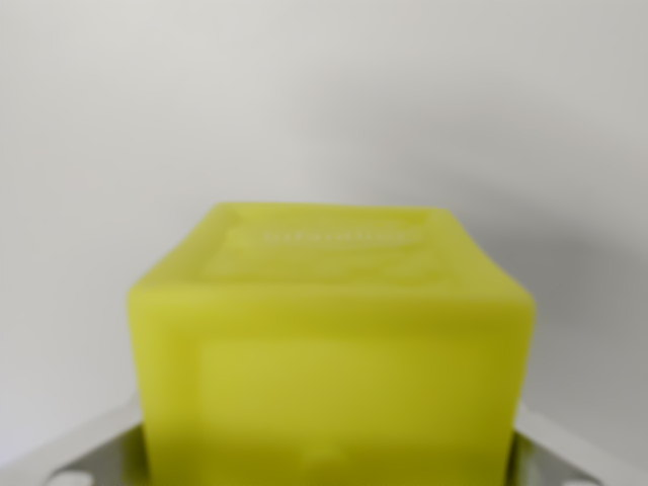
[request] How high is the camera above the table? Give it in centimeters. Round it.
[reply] About 27 centimetres.
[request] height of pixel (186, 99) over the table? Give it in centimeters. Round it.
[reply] About 0 centimetres.
